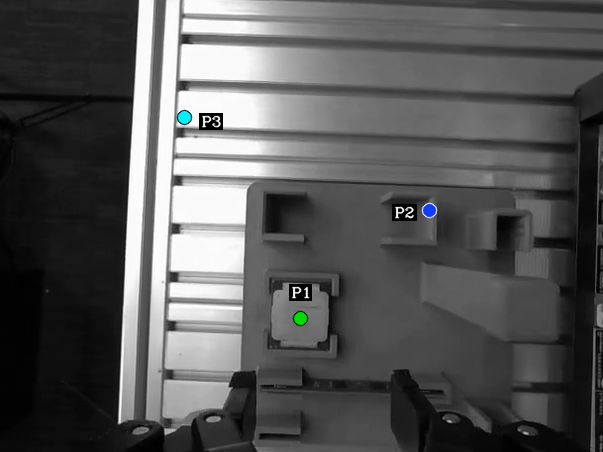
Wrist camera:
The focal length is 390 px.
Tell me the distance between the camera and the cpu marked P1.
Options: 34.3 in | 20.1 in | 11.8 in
11.8 in
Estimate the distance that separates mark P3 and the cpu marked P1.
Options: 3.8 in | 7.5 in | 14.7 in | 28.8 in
7.5 in
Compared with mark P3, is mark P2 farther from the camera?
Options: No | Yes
No
